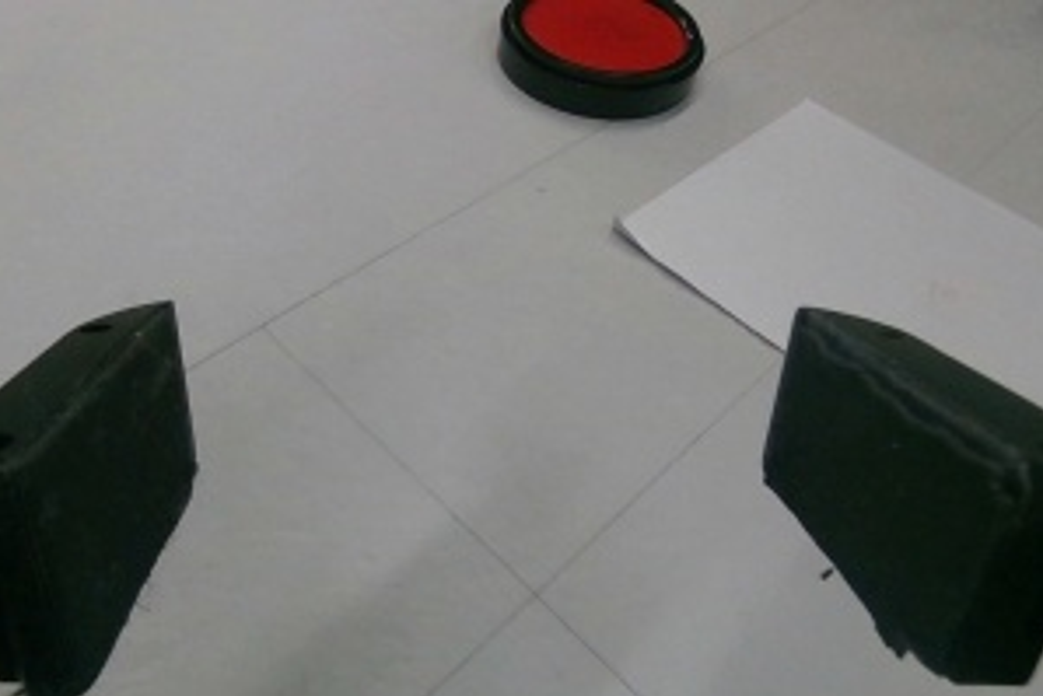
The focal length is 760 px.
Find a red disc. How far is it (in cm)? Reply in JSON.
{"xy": [617, 43], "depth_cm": 25.2}
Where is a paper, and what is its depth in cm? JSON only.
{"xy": [813, 222], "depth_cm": 22.6}
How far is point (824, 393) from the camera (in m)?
0.091
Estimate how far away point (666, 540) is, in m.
0.163
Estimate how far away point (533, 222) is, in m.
0.217
